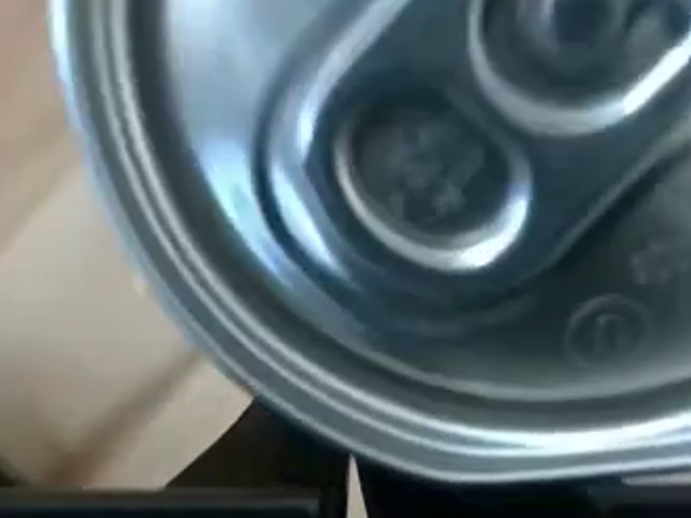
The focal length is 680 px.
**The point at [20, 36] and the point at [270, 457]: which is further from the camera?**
the point at [20, 36]

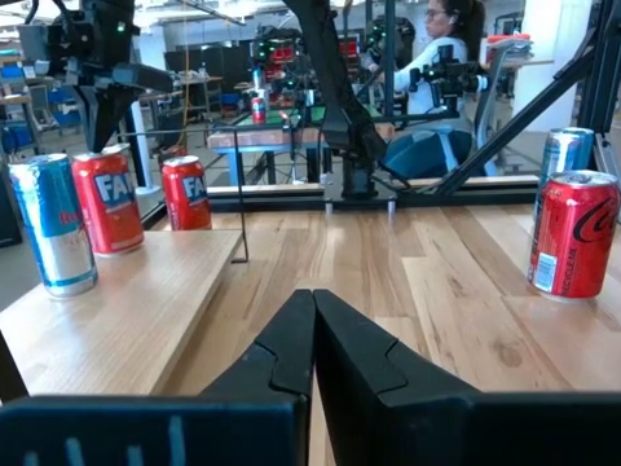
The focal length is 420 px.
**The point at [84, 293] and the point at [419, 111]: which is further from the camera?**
the point at [419, 111]

